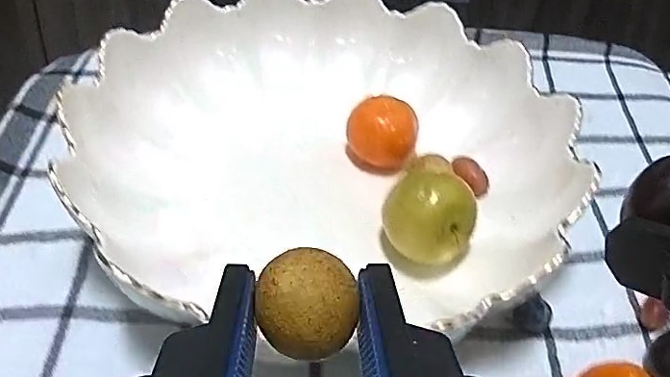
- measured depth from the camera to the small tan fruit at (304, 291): 10.6 cm
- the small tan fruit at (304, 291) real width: 2.0 cm
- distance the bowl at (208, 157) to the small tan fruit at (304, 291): 25.8 cm
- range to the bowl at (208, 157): 35.7 cm
